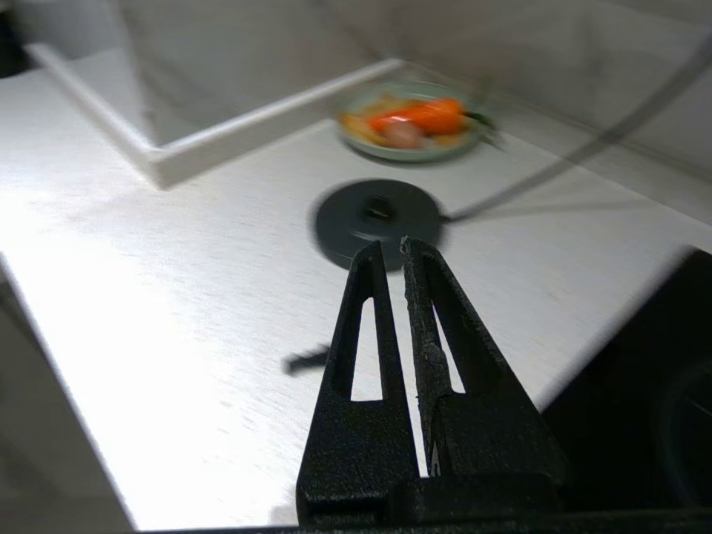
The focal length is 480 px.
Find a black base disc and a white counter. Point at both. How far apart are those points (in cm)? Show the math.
Black base disc: at (374, 219), depth ≈ 49.2 cm
White counter: at (182, 282), depth ≈ 46.0 cm
Difference in the image plane ≈ 19.7 cm
Depth difference = 49.2 - 46.0 = 3.2 cm
Straight-line distance = √(difference in the image plane² + depth difference²) = √(19.7² + 3.2²) = 20.0 cm
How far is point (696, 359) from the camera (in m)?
0.39
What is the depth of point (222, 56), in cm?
54.4
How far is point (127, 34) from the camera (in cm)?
46.6
